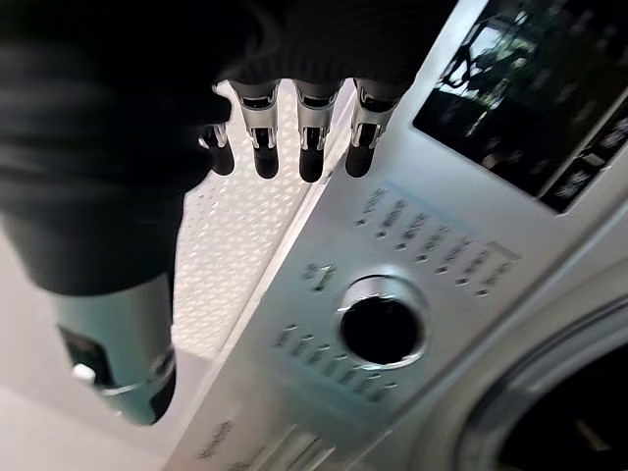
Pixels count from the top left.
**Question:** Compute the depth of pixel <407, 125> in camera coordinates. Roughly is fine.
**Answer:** About 7 in from the camera.

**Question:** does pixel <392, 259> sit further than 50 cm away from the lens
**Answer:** No

